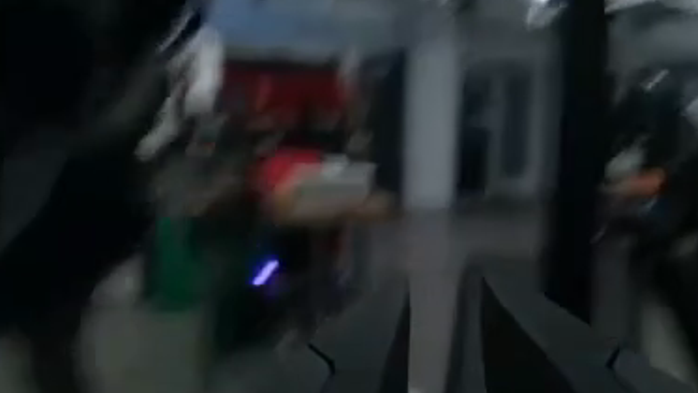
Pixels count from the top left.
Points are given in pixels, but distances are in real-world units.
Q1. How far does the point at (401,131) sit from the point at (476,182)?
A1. about 0.76m

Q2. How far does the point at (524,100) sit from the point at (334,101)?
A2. about 1.80m

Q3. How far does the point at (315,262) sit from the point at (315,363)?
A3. about 3.22m

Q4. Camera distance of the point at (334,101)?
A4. about 3.98m

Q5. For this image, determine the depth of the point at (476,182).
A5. about 5.01m

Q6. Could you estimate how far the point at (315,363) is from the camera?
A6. about 0.07m

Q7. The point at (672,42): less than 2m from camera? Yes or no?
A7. no

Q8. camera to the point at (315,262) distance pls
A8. about 3.27m

